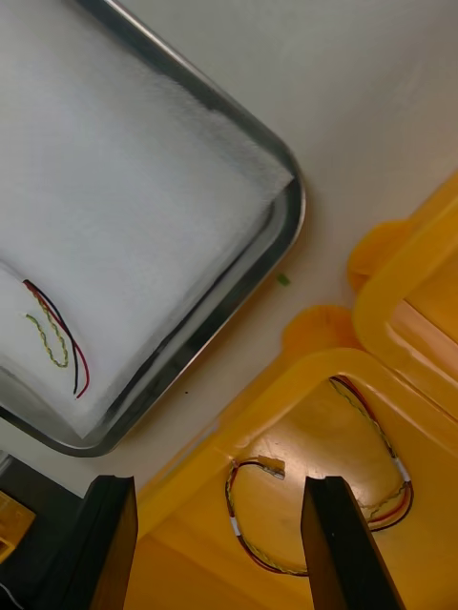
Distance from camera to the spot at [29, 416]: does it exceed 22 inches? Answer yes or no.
No.
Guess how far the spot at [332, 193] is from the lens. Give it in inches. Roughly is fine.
I'd estimate 8 inches.
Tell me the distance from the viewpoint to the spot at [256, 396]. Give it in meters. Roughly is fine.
0.19 meters, roughly.
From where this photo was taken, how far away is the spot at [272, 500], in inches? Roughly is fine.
Estimated at 12 inches.
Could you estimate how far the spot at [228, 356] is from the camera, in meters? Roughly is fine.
Estimated at 0.26 meters.
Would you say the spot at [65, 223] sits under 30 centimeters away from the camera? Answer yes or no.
Yes.
